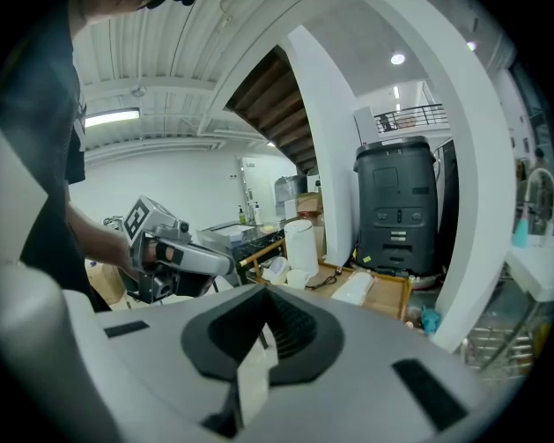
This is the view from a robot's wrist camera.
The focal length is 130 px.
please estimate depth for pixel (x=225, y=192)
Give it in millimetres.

Depth: 3160 millimetres.

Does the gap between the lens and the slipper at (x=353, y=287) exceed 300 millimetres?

Yes.

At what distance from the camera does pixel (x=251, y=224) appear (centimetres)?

About 122.8 centimetres.

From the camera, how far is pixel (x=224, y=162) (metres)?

3.098 metres, roughly.

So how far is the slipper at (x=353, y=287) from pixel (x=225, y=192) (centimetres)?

Close to 328.9 centimetres.

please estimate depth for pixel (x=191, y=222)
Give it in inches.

It's 104.3 inches away.

